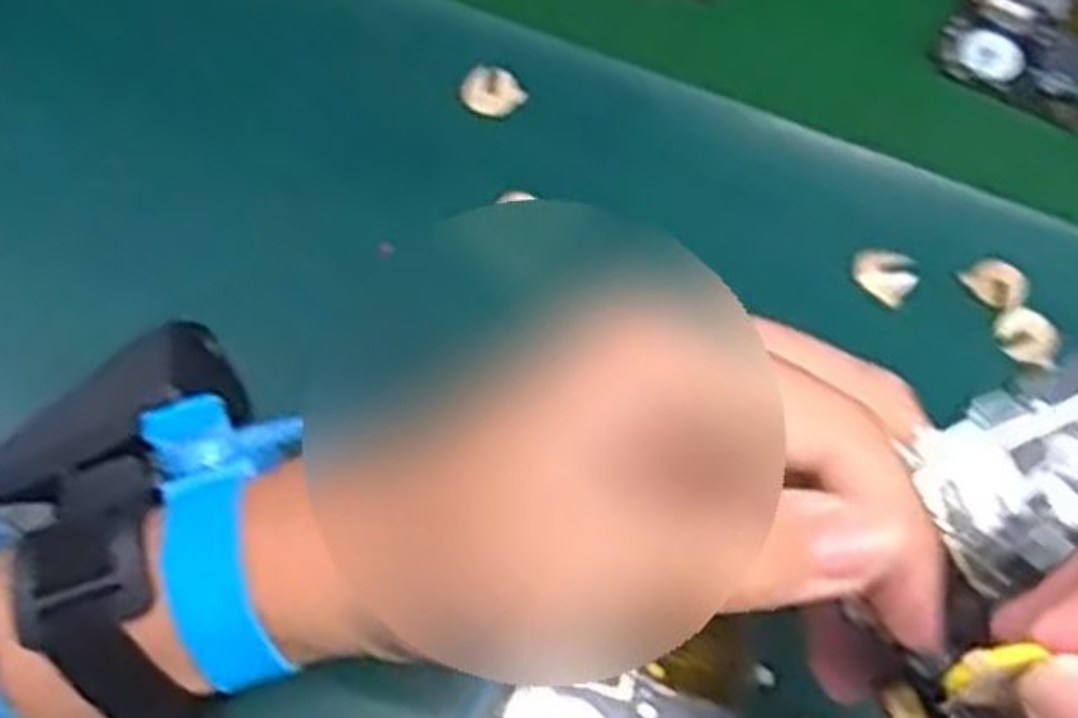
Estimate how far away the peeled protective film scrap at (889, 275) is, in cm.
44.0
